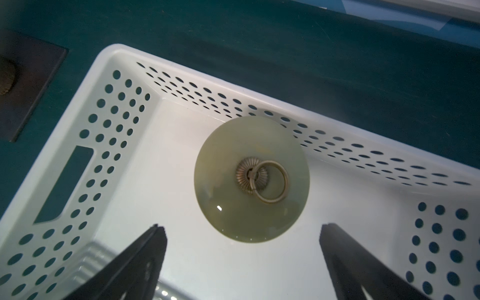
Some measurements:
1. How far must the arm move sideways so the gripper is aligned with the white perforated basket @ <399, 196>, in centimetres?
17.2 centimetres right
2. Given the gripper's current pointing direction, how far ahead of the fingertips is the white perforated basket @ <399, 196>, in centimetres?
7.8 centimetres
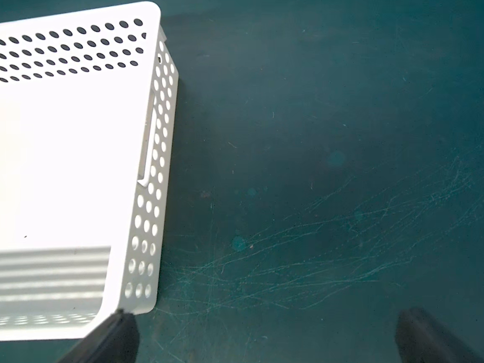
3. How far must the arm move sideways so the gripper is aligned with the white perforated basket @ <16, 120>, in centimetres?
29.1 centimetres left
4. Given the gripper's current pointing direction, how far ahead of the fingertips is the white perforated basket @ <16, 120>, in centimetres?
25.9 centimetres
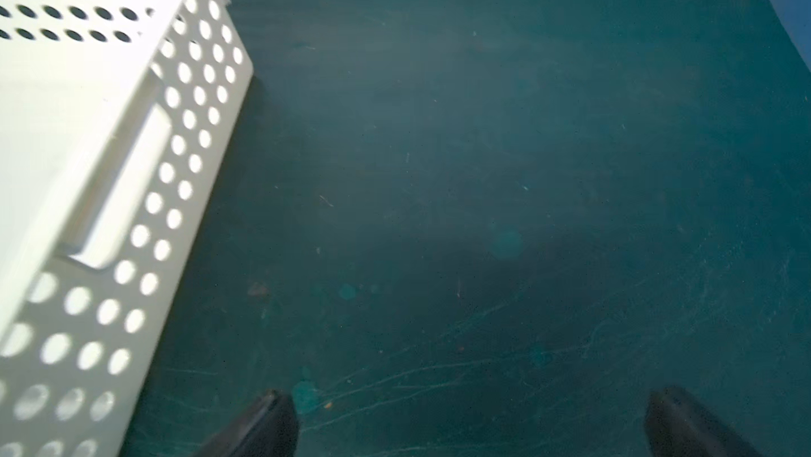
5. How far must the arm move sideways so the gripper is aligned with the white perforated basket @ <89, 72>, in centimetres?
24.8 centimetres left
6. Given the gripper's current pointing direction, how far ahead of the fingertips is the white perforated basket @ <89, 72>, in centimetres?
19.5 centimetres
